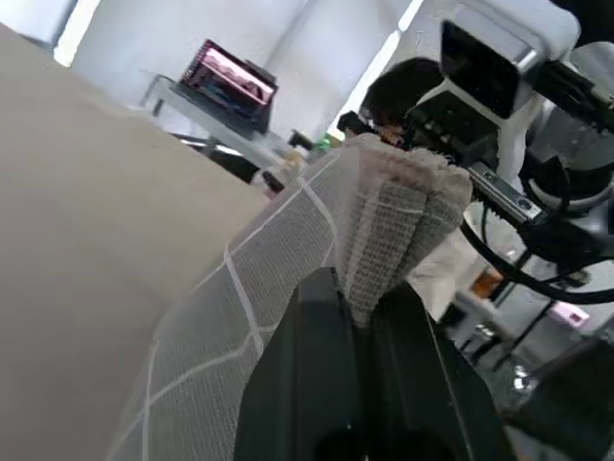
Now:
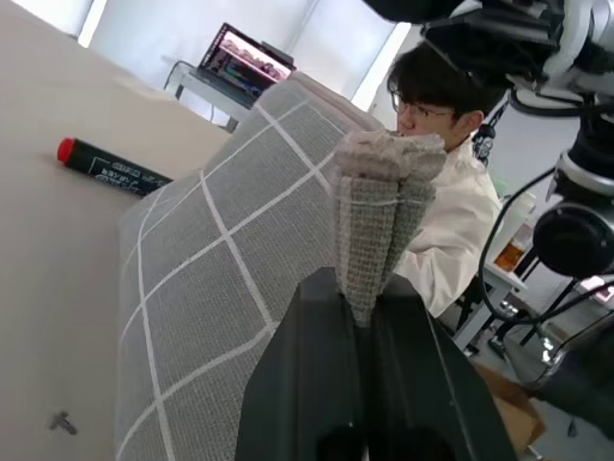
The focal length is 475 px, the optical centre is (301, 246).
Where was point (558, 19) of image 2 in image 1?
moved
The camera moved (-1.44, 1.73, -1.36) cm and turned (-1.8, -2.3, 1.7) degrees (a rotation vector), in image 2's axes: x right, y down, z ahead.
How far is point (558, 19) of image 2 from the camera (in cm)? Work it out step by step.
Match in image 1: it moved, so can't triangulate
Depth by eye ≈ 25.3 cm
